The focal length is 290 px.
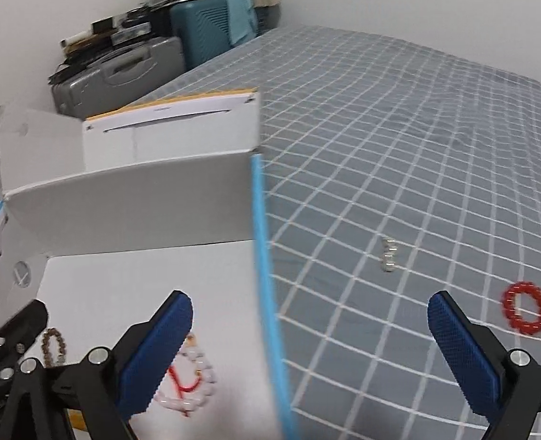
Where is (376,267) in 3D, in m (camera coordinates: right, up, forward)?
(0.113, -0.052, 0.298)

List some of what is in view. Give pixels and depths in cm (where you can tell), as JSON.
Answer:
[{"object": "red bead bracelet", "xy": [526, 309]}, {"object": "grey checked sheet", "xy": [448, 170], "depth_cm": 42.6}]

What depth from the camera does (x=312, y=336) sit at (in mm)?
253

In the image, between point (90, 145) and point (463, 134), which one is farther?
point (463, 134)

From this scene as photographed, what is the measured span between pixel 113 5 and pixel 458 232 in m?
1.226

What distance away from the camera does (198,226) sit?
31.5cm

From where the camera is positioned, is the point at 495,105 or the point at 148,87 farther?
the point at 148,87

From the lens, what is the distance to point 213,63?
2.817ft

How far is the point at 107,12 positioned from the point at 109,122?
706 millimetres

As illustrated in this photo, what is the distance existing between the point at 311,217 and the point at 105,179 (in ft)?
0.795

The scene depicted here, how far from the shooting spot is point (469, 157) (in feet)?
1.477

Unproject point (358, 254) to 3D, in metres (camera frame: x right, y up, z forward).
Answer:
(0.096, -0.039, 0.312)

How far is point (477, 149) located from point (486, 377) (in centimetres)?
58.0

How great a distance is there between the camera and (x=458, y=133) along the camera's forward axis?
0.516 m

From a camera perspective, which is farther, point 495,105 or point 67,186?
point 495,105

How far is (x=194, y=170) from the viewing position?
0.262 metres

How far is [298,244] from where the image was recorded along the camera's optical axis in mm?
329

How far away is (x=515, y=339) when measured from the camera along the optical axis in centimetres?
20.6
